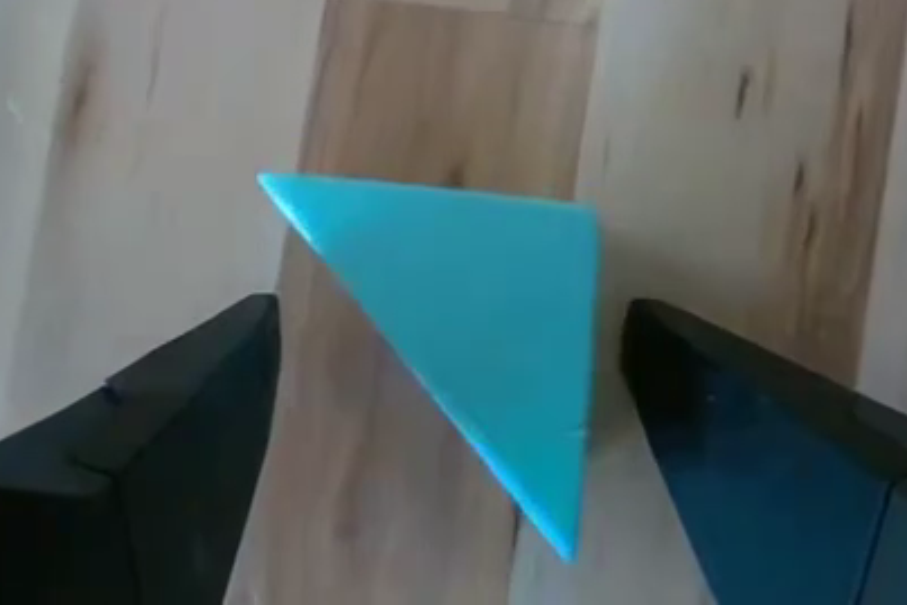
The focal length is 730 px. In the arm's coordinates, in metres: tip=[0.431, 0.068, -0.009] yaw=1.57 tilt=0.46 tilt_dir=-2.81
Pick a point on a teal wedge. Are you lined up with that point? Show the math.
Teal wedge: pixel (467, 336)
Where the gripper would land: (471, 334)
Offset right in the image ≈ 0.002 m
Offset up in the image ≈ 0.002 m
Image right, in the arm's axes = (cos(yaw), sin(yaw)) = (cos(1.57), sin(1.57)) = (0.001, 1.000)
Image up, in the arm's axes = (-sin(yaw), cos(yaw)) = (-1.000, 0.001)
Move = offset right · image right + offset up · image up = 0.002 · (0.001, 1.000) + 0.002 · (-1.000, 0.001) = (-0.002, 0.002) m
Goal = tip + move = (0.431, 0.068) + (-0.002, 0.002) = (0.429, 0.070) m
Length of the move = √((-0.002)² + 0.002²) = 0.003 m
Lined up (within 0.02 m)? 0.003 < 0.02, so yes
